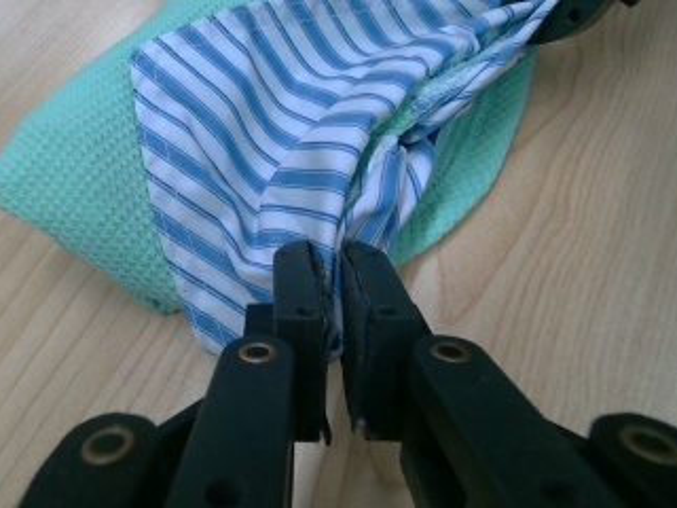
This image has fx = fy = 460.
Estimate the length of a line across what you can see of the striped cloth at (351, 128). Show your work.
True size ≈ 9.1 cm
Edges: (153, 208), (511, 65)
Size in the image = √((511 − 153)² + (208 − 65)²) = 386 px
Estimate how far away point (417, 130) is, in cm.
10.8
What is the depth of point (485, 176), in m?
0.131
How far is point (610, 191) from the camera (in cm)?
12.5
